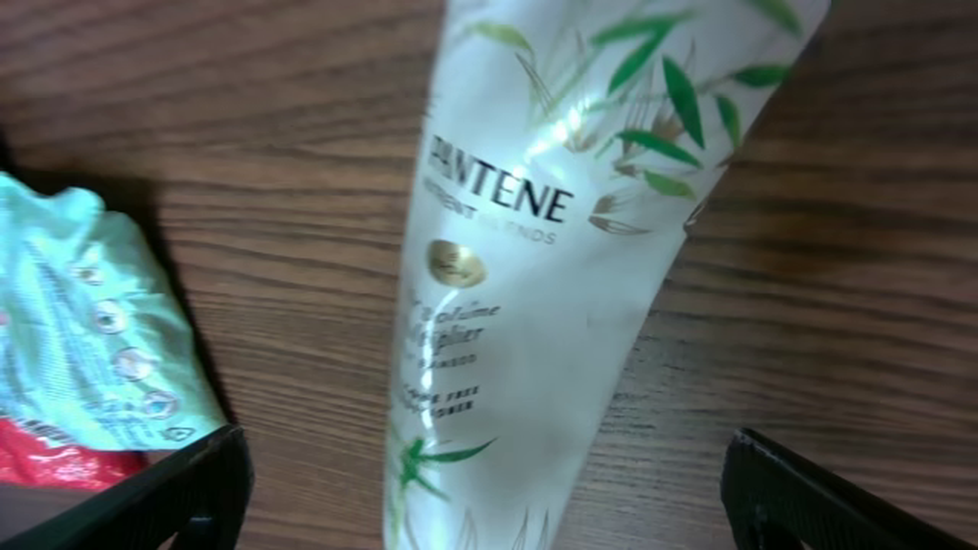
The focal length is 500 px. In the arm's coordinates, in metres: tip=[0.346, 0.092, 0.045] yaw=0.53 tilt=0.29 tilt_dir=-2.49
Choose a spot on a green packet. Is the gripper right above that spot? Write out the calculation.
Green packet: pixel (103, 381)
Where the gripper would land: (540, 314)
Offset right in the picture ≈ -0.152 m
Offset up in the picture ≈ -0.041 m
Picture right, in the arm's axes = (cos(yaw), sin(yaw)) = (cos(0.53), sin(0.53)) = (0.863, 0.506)
Picture up, in the arm's axes = (-sin(yaw), cos(yaw)) = (-0.506, 0.863)
Move = offset right × picture right + offset up × picture up = -0.152 × (0.863, 0.506) + (-0.041) × (-0.506, 0.863) = (-0.110, -0.112) m
Goal = tip + move = (0.346, 0.092) + (-0.110, -0.112) = (0.236, -0.020) m
Distance to move = √((-0.110)² + (-0.112)²) = 0.157 m
Lined up (within 0.02 m)? 0.157 ≥ 0.02, so no
